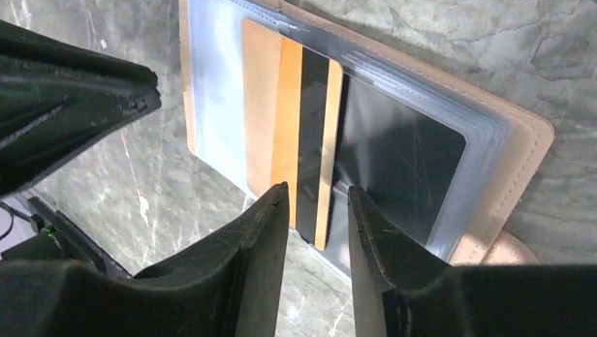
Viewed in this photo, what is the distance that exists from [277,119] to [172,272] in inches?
4.09

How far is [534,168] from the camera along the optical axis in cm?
11.5

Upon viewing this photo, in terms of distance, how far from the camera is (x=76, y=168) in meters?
0.426

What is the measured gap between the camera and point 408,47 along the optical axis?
127mm

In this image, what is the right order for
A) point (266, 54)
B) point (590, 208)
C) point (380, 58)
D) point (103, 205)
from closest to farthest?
point (590, 208), point (380, 58), point (266, 54), point (103, 205)

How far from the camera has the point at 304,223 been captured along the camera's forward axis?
0.187 metres

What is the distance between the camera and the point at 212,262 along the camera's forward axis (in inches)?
3.23

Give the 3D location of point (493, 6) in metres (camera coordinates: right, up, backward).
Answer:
(0.052, 0.043, -0.105)

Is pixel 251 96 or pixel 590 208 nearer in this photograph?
pixel 590 208

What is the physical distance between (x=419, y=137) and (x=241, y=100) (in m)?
0.086

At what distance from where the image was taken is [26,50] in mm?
183

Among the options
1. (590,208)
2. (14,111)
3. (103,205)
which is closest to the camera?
(590,208)

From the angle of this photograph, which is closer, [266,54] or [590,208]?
[590,208]

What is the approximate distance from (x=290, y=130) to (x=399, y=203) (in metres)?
0.053

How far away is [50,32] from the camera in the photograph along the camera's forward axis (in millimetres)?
324

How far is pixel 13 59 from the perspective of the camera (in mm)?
173

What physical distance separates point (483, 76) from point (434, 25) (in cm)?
2.0

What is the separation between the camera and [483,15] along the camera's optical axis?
4.24 inches

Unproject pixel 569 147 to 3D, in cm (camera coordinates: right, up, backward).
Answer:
(7.3, 0.5, -10.7)

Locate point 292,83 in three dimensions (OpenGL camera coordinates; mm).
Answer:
(-2, 32, -157)

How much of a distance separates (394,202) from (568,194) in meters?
0.054

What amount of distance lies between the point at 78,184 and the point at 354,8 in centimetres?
39.6
